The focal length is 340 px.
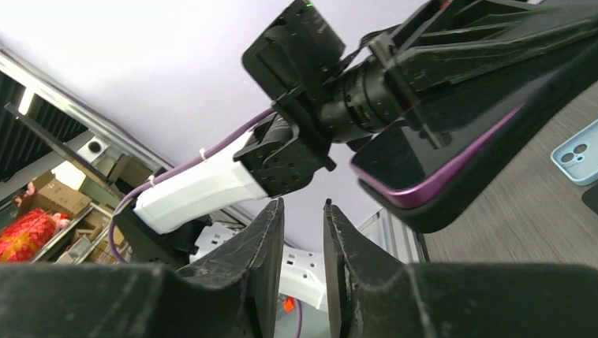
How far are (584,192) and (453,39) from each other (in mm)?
368

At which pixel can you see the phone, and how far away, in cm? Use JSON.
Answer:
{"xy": [414, 164], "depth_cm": 12.7}

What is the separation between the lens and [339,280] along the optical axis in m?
0.082

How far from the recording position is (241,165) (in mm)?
322

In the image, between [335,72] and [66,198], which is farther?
[66,198]

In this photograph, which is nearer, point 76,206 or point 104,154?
point 104,154

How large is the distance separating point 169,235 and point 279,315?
0.524 meters

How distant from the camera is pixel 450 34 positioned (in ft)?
0.550

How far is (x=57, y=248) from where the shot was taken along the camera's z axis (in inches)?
142.04

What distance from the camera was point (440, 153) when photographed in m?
0.121

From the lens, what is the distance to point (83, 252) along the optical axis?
3741mm

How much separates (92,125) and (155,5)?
11.51 inches

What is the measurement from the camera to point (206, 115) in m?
0.700

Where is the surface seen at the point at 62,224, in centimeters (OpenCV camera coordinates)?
(-249.1, 58.4, 363.7)

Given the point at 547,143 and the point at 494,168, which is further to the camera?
the point at 547,143

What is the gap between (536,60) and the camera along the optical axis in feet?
0.424

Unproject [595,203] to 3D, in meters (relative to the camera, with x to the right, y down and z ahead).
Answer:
(0.334, 0.039, 0.371)

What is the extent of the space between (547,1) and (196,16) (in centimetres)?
56.4
